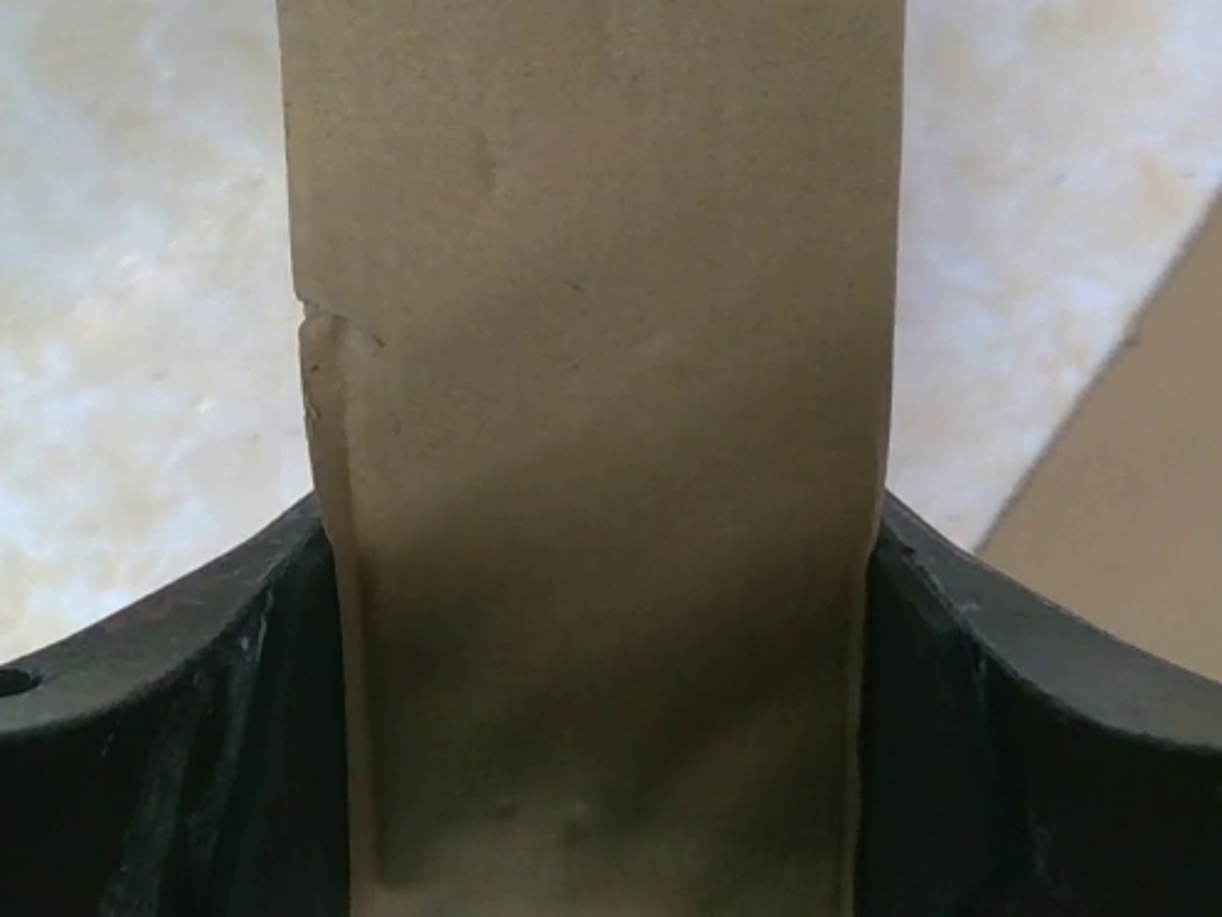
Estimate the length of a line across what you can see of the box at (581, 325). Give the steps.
Physical size ≈ 5.8 cm
Endpoints: (301, 325), (893, 325)
Apparent size = 893 - 301 = 592 px
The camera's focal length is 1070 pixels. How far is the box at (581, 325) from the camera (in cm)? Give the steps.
Depth = focal length * physical size / apparent size = 1070 * 5.8 / 592 = 10.5 cm
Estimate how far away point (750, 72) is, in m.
0.099
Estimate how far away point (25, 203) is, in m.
0.278
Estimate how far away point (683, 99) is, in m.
0.100
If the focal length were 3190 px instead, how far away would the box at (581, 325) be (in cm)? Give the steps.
Depth = focal length * physical size / apparent size = 3190 * 5.8 / 592 = 31.3 cm
